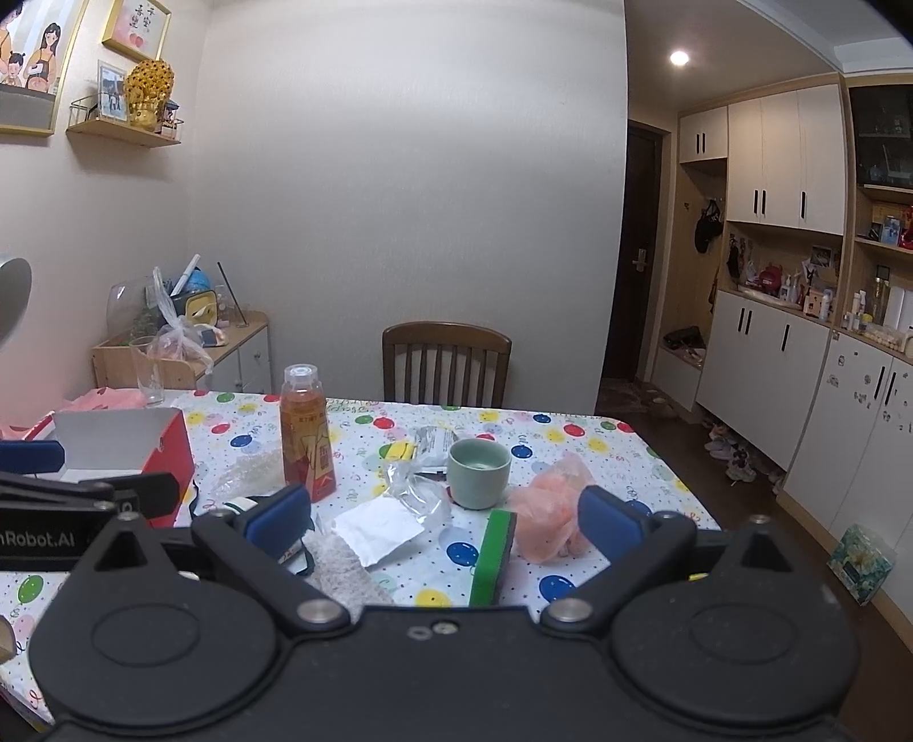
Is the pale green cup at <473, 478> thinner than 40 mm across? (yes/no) No
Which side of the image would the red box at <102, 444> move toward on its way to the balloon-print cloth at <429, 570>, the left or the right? right
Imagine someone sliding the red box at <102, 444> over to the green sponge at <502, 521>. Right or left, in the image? right
